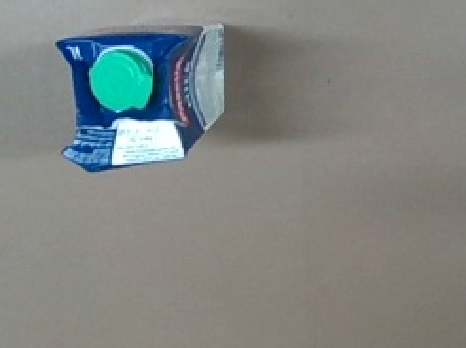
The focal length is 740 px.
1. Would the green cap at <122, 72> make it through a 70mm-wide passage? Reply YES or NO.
YES.
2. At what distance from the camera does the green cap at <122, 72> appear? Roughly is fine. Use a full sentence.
The camera depth at the green cap at <122, 72> is 379mm.
